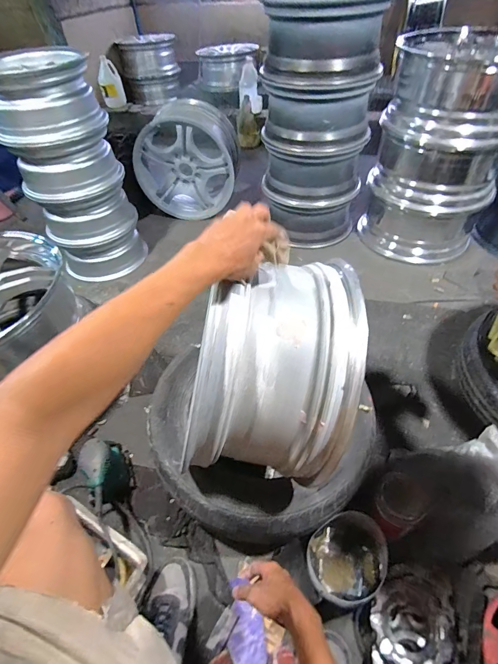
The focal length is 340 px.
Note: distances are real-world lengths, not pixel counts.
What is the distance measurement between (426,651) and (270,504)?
0.365m

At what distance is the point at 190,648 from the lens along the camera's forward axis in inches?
25.14

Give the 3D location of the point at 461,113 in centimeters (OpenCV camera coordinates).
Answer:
(68.3, -70.0, 109.2)

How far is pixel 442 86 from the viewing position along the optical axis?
1072 mm

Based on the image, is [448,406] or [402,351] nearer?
[448,406]

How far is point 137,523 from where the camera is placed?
2.615 feet

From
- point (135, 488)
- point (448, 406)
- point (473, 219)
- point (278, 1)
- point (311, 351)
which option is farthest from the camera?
point (473, 219)

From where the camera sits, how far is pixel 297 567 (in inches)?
26.75

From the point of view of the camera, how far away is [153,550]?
2.501 ft

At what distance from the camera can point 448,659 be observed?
0.592 meters

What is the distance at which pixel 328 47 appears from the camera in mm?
1113

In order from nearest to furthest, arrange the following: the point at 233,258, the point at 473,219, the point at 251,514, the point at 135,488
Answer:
the point at 233,258
the point at 251,514
the point at 135,488
the point at 473,219

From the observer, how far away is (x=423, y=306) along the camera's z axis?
121.3 cm

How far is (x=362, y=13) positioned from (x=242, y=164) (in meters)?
1.134

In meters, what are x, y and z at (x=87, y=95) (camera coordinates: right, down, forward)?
(-0.518, -0.758, 1.092)

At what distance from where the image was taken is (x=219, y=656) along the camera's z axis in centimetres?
63.1

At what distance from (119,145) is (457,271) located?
169.2 centimetres

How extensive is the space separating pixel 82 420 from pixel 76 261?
50.50 inches

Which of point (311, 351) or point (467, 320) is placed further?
point (467, 320)

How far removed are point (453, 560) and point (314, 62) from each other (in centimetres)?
146.2

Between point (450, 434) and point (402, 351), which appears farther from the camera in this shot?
point (402, 351)

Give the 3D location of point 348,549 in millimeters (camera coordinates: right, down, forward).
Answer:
(211, 459, 718)

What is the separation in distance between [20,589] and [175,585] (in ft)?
1.241
